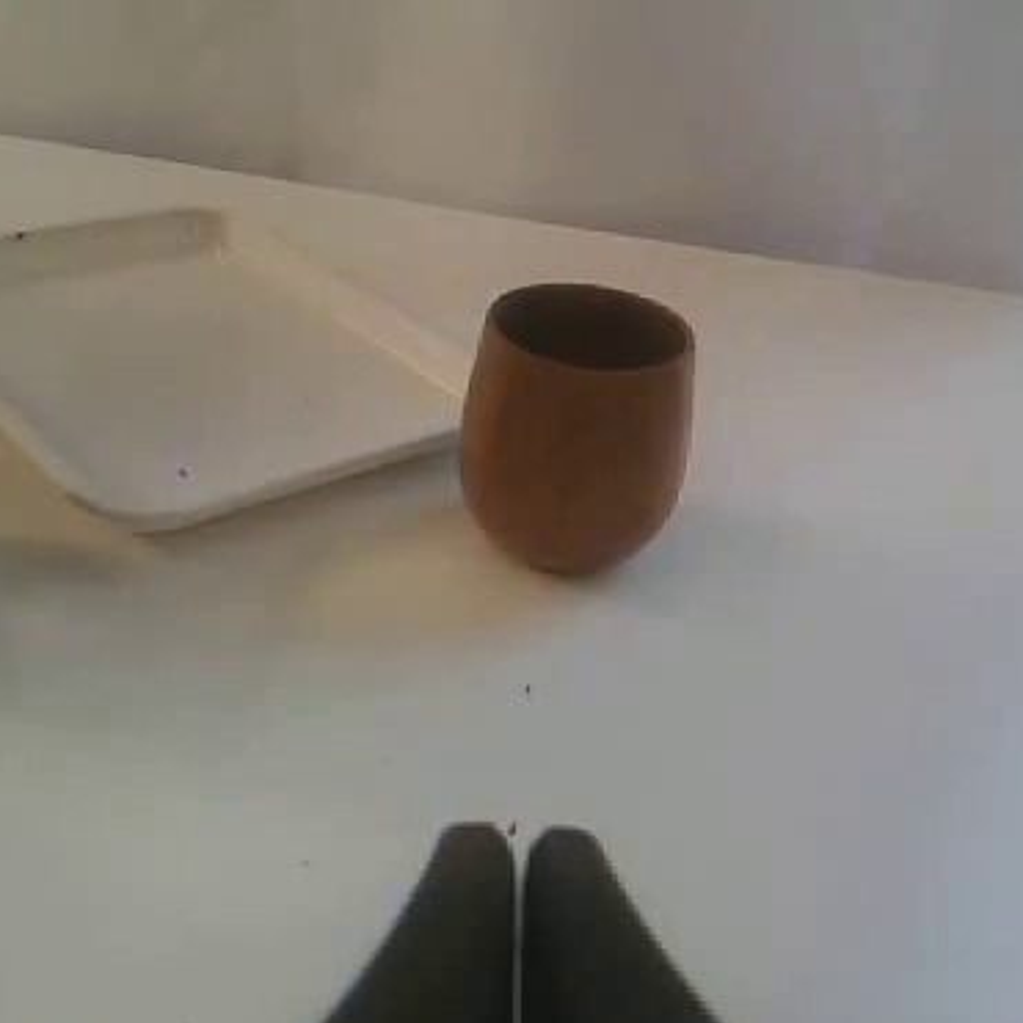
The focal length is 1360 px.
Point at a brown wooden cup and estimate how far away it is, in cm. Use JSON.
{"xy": [577, 406], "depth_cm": 39.8}
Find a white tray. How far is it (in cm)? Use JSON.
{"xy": [186, 373], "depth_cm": 53.2}
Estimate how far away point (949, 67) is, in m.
0.660
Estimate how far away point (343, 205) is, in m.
0.709
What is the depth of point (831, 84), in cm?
67.2
